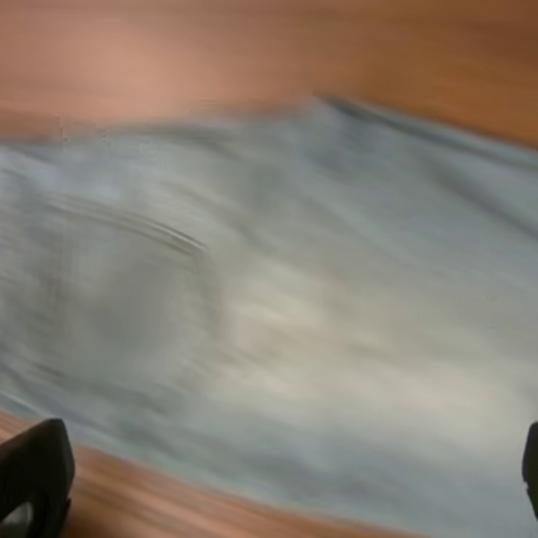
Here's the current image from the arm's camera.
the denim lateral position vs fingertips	0.6 cm left
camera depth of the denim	30.3 cm
